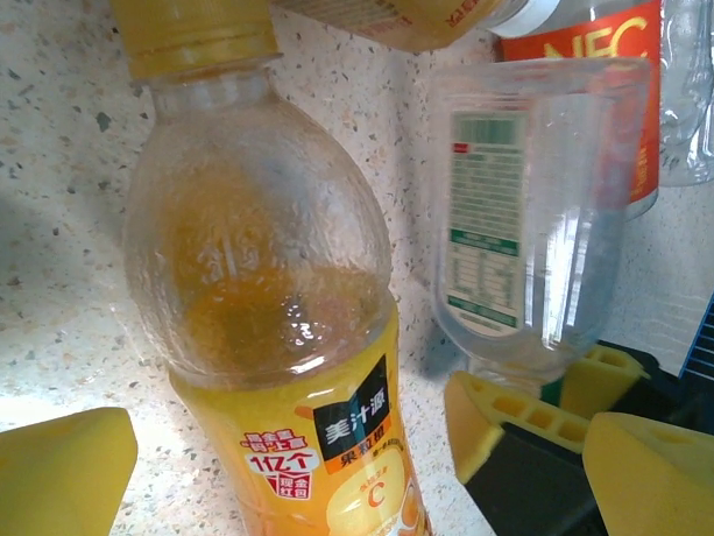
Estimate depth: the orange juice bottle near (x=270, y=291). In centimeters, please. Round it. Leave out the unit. 9
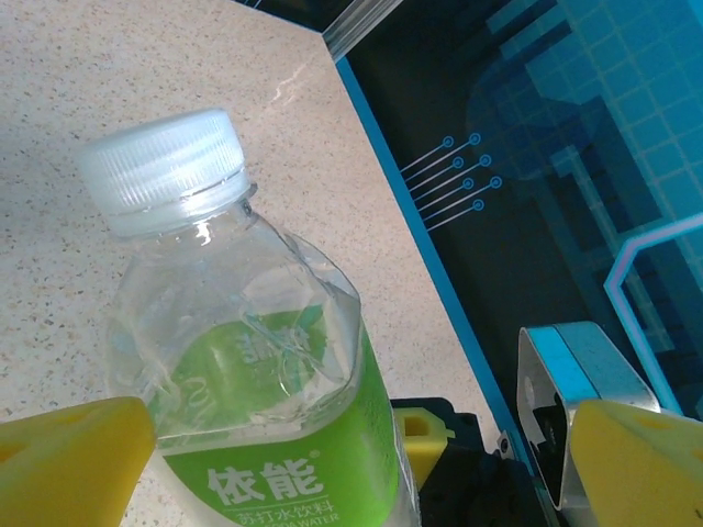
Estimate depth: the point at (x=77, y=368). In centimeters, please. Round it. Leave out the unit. 28
